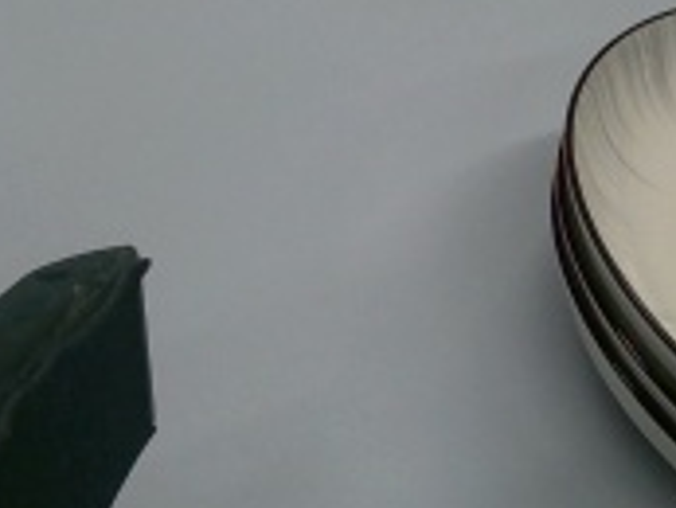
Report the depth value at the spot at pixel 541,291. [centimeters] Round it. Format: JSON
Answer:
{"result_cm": 22}
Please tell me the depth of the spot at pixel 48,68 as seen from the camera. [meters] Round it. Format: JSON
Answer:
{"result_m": 0.27}
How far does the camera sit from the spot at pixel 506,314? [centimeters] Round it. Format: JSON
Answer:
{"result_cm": 21}
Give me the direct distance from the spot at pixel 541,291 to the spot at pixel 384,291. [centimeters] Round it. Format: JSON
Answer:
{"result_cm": 4}
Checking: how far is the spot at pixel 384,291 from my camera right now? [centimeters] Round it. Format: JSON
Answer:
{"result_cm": 22}
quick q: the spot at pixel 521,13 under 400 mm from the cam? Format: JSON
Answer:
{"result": true}
